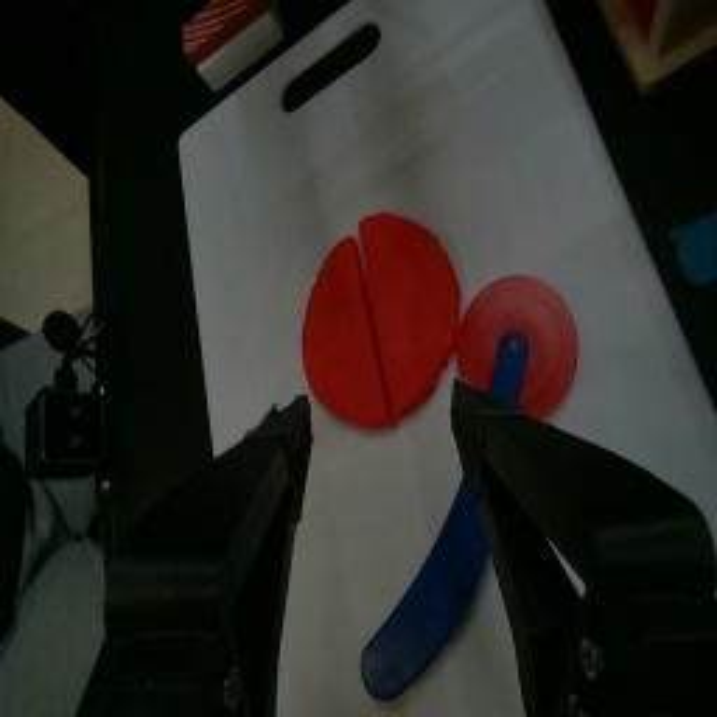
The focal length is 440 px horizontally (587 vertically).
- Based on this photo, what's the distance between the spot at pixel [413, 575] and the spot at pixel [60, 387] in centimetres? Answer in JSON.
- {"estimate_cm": 27.5}
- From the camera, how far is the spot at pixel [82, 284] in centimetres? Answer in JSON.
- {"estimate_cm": 139.5}
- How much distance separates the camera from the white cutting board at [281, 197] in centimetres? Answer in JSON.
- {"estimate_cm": 31.5}
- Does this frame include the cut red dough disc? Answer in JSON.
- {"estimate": true}
